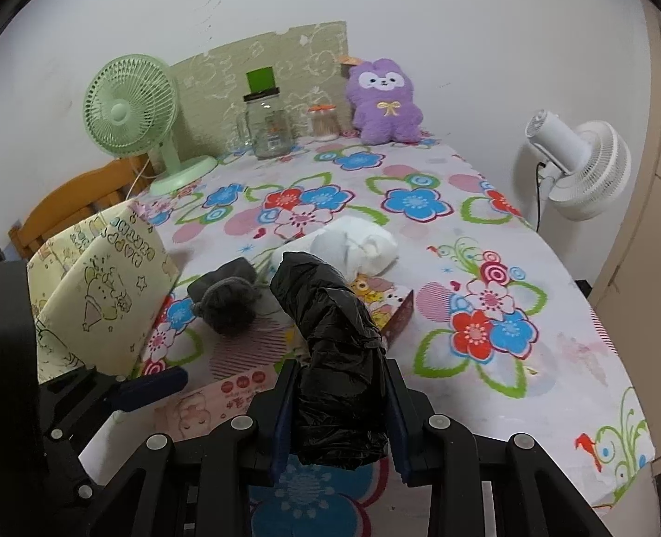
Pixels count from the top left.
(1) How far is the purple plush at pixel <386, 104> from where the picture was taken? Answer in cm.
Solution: 47 centimetres
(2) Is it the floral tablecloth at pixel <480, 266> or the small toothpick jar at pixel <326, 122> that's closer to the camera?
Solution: the floral tablecloth
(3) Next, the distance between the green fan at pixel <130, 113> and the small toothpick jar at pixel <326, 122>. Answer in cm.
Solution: 39 centimetres
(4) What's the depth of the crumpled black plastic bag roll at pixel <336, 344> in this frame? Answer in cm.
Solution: 10 centimetres
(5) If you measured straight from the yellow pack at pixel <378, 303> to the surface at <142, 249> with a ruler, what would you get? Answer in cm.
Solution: 21 centimetres
